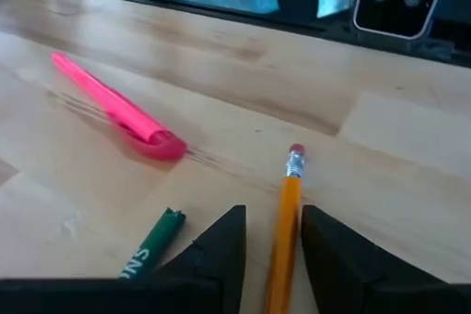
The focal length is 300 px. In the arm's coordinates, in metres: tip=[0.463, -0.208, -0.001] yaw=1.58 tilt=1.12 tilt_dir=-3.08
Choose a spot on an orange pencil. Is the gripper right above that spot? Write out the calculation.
Orange pencil: pixel (283, 228)
Where the gripper would land: (278, 222)
Error right in the image ≈ 0.001 m
Error up in the image ≈ -0.004 m
Image right, in the arm's axes = (cos(yaw), sin(yaw)) = (cos(1.58), sin(1.58)) = (-0.009, 1.000)
Image up, in the arm's axes = (-sin(yaw), cos(yaw)) = (-1.000, -0.009)
Move = error right * image right + error up * image up = 0.001 * (-0.009, 1.000) + (-0.004) * (-1.000, -0.009) = (0.004, 0.001) m
New position = tip + move = (0.463, -0.208) + (0.004, 0.001) = (0.467, -0.207) m
Length of the move = sqrt(0.004^2 + 0.001^2) = 0.004 m
Lined up (within 0.02 m)? 0.004 < 0.02, so yes
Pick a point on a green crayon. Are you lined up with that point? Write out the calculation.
Green crayon: pixel (150, 250)
Where the gripper would land: (278, 222)
Error right in the image ≈ -0.044 m
Error up in the image ≈ -0.012 m
Image right, in the arm's axes = (cos(yaw), sin(yaw)) = (cos(1.58), sin(1.58)) = (-0.009, 1.000)
Image up, in the arm's axes = (-sin(yaw), cos(yaw)) = (-1.000, -0.009)
Move = error right * image right + error up * image up = -0.044 * (-0.009, 1.000) + (-0.012) * (-1.000, -0.009) = (0.012, -0.044) m
New position = tip + move = (0.463, -0.208) + (0.012, -0.044) = (0.475, -0.252) m
Length of the move = sqrt(0.012^2 + (-0.044)^2) = 0.046 m
Lined up (within 0.02 m)? 0.046 >= 0.02, so no
